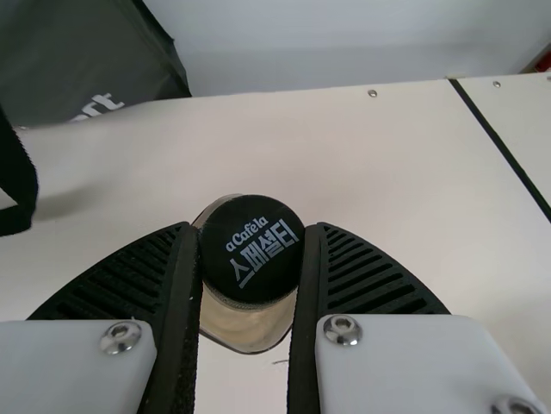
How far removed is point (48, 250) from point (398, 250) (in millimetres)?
353

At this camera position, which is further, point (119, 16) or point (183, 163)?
point (183, 163)

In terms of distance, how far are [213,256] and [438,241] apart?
35.4cm

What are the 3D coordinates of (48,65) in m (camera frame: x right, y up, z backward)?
(-0.171, 0.103, -0.250)

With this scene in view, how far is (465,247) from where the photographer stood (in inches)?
15.68

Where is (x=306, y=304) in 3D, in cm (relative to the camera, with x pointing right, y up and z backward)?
(0.8, -2.6, -8.6)

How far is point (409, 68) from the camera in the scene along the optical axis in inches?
30.08

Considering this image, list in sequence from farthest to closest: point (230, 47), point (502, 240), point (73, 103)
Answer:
point (230, 47) → point (502, 240) → point (73, 103)

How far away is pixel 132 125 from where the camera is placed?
1.255 ft

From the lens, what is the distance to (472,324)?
0.226 ft

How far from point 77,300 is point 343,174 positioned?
1.182ft

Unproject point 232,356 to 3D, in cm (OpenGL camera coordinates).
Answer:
(-3.8, -13.5, -29.2)

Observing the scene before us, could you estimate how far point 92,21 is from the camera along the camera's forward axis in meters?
0.230

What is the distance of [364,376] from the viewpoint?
59mm

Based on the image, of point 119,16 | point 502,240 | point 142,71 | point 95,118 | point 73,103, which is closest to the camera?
point 119,16

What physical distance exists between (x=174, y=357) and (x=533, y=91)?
28.88 inches

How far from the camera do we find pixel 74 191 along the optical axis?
0.333 meters

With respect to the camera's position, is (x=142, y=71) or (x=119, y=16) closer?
(x=119, y=16)

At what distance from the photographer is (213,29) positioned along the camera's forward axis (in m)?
0.565

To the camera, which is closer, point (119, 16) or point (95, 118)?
point (119, 16)

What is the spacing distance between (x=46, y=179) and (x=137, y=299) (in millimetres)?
319

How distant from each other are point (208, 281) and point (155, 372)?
48 millimetres

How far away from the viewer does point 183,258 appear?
4.04 inches
